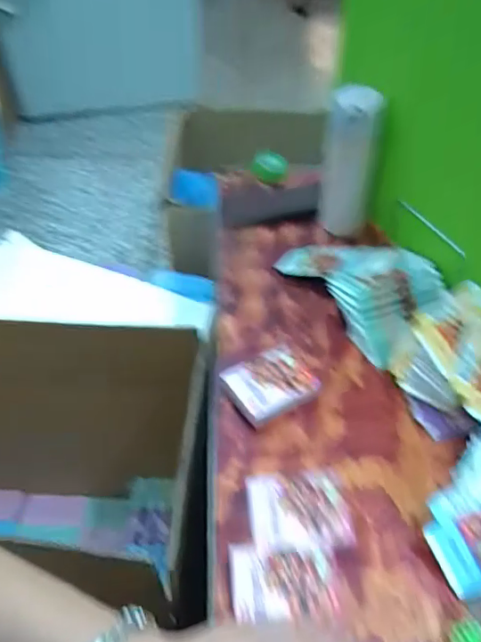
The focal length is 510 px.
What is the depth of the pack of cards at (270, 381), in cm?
58.6
